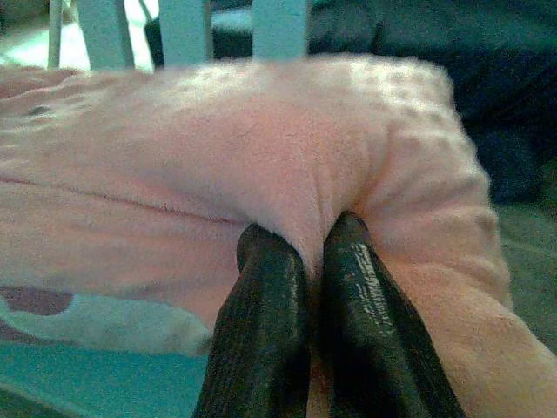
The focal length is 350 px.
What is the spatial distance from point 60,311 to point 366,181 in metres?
0.104

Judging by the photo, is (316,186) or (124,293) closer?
(316,186)

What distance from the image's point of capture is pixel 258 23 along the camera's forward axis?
11.10 inches

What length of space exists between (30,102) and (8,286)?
137mm

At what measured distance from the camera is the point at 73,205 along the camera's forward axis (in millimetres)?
112

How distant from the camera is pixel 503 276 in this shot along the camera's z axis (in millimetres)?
108

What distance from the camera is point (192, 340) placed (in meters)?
0.101

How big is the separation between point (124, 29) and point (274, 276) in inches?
14.35

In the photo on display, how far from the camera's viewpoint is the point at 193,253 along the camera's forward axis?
0.104 metres

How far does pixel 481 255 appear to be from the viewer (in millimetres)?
109

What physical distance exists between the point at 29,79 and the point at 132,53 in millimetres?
158

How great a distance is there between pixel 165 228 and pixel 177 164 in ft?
0.065

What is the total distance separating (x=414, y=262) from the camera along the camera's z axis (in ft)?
0.346

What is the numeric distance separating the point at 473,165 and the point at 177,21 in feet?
0.894

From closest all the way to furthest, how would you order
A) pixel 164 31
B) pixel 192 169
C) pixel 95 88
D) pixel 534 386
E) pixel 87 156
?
pixel 534 386 → pixel 192 169 → pixel 87 156 → pixel 95 88 → pixel 164 31

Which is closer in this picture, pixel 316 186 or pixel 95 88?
pixel 316 186

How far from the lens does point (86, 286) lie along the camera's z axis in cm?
10.6

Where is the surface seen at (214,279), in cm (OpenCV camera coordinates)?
(-1.9, 2.1, 10.1)

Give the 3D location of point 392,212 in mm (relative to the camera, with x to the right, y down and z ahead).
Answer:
(36, 2, 112)

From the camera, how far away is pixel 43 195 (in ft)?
0.380

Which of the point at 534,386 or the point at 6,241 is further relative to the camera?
the point at 6,241

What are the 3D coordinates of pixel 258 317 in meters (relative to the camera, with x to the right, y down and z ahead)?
(-0.003, 0.019, 0.060)

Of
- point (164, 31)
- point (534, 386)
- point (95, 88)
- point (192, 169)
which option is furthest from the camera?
point (164, 31)
